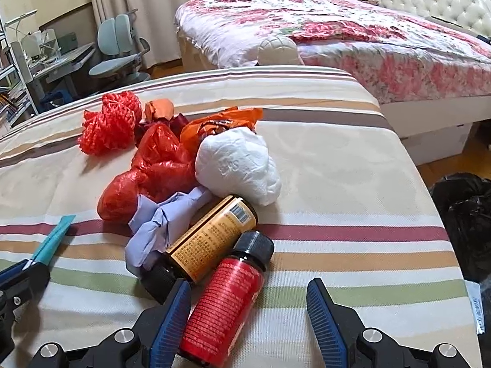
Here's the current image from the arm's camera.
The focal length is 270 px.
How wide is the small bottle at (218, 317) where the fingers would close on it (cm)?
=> approx. 2.2 cm
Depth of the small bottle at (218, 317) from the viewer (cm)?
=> approx. 10.6 cm
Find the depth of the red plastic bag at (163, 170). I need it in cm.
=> approx. 15.9 cm
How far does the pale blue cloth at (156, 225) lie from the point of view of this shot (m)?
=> approx. 0.126 m
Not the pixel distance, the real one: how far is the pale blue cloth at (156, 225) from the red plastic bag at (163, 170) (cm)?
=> approx. 4.7 cm
